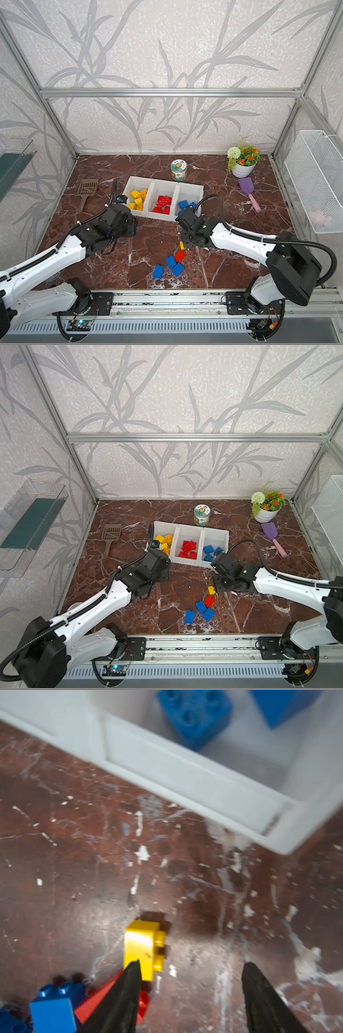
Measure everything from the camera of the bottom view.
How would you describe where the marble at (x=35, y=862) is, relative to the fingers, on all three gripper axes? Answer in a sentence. The fingertips need to go 0.118 metres left, 0.017 metres up and 0.069 metres forward.
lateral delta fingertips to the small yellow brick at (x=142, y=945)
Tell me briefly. 0.031 metres left, roughly.
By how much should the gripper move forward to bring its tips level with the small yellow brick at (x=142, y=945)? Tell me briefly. Looks like 0.029 metres.
